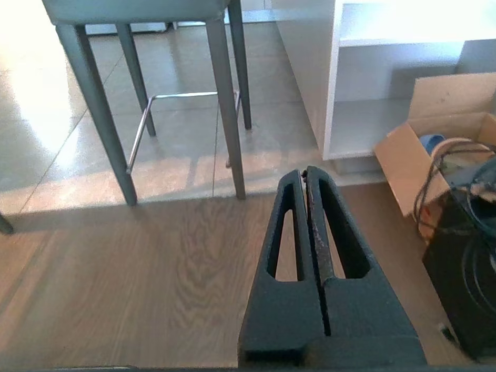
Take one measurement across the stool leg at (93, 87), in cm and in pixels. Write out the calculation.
Actual size ≈ 48.2 cm
Opposite edges: (68, 24), (136, 193)
Apparent size = √((136 − 68)² + (193 − 24)²) = 182 px
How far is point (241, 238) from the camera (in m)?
0.948
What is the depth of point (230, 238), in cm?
94.9
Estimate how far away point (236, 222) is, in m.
0.993
